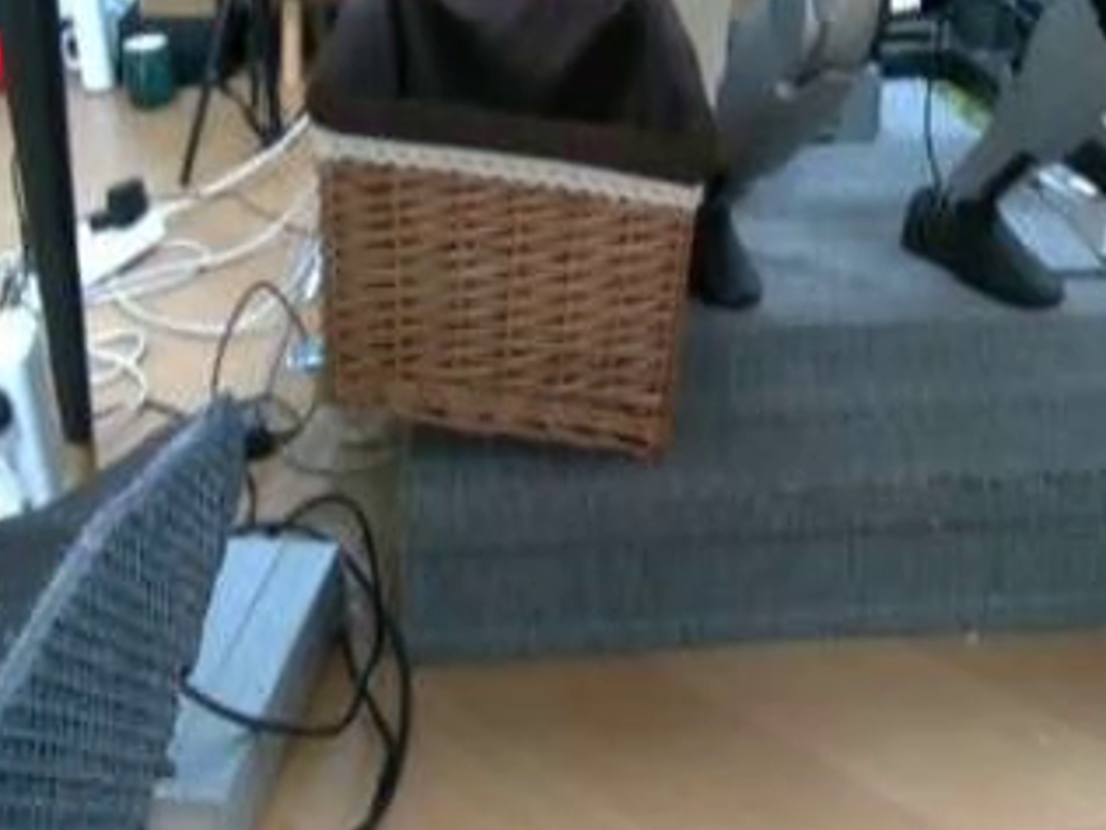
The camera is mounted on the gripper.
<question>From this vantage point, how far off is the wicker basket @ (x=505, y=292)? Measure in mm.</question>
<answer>917 millimetres or so.</answer>
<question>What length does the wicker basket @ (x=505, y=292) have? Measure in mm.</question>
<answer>Approximately 285 millimetres.</answer>
